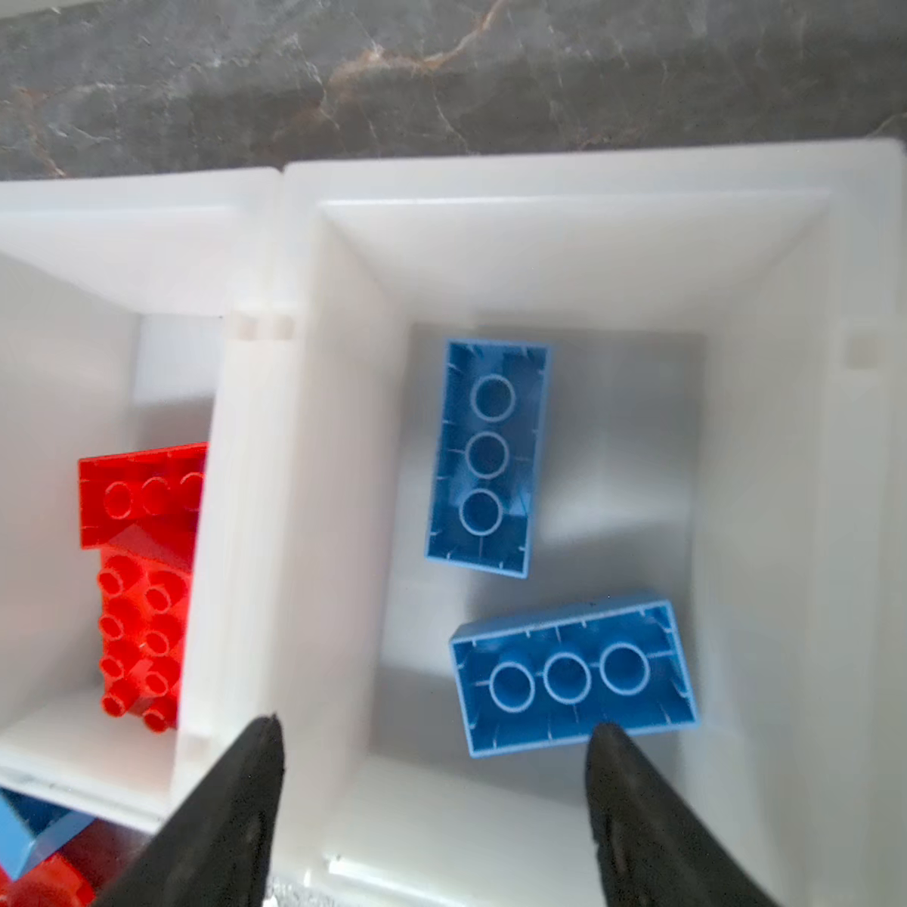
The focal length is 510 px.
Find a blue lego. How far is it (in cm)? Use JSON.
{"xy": [564, 669], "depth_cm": 14.5}
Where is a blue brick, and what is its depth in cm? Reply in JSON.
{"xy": [20, 826], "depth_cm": 17.6}
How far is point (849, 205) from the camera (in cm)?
8.9
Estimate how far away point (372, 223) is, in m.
0.116
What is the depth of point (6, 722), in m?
0.172
